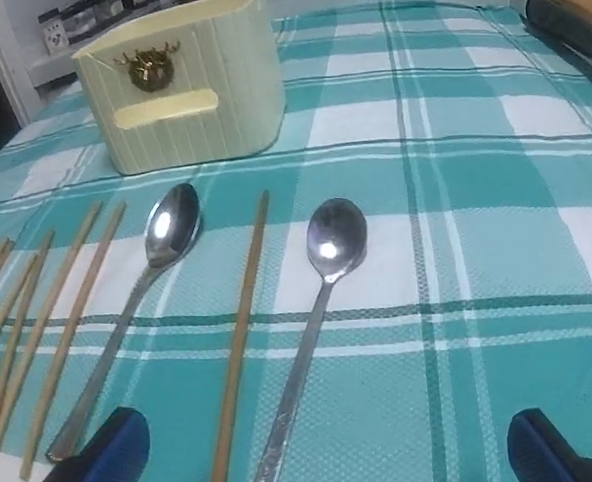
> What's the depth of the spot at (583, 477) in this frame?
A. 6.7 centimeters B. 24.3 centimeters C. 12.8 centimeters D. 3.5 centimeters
A.
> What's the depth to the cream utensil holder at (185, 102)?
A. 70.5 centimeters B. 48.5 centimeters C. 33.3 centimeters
C.
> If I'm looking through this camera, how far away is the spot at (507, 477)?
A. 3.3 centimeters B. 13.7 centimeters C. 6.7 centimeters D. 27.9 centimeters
B.
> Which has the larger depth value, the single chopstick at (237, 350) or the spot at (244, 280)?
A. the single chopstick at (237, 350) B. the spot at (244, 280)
B.
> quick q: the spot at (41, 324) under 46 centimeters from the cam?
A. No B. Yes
B.
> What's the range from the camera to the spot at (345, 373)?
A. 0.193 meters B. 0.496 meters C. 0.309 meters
A.
